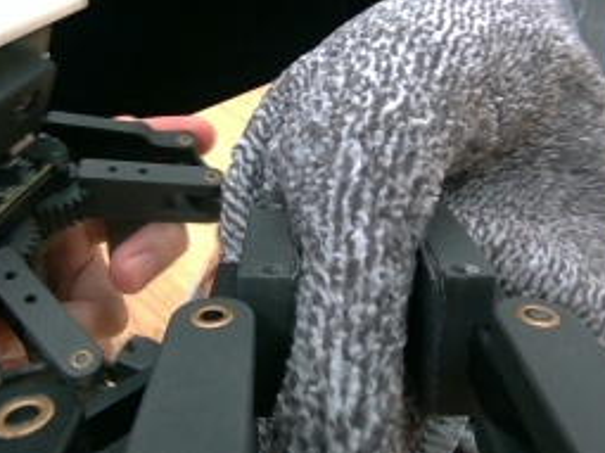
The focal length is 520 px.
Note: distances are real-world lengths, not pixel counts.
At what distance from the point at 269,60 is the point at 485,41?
127.2 cm

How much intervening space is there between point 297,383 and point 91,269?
15.6 cm

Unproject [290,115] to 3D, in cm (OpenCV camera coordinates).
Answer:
(-0.2, -2.0, 9.4)

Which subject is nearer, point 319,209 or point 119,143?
point 319,209

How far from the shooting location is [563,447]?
0.053m

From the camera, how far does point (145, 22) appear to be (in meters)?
1.023

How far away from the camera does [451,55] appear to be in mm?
86

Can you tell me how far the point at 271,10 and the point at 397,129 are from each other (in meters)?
1.274

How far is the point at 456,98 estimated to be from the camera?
85 mm

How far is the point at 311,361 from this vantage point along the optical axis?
76mm

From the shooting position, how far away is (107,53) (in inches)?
39.07

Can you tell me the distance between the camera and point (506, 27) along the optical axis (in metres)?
0.092

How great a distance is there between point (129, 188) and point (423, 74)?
11.5 cm

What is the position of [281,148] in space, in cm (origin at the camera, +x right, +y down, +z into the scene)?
(-0.4, -1.4, 9.4)

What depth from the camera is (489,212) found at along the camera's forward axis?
0.370ft

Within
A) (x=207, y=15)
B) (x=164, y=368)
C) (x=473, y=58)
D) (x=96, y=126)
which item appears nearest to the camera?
(x=164, y=368)

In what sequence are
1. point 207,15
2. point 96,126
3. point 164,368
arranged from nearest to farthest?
point 164,368
point 96,126
point 207,15

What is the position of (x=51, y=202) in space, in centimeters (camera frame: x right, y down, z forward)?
(-7.6, -0.7, 15.5)

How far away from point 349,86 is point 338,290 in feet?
0.112

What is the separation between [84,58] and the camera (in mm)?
966

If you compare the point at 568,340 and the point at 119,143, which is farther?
the point at 119,143
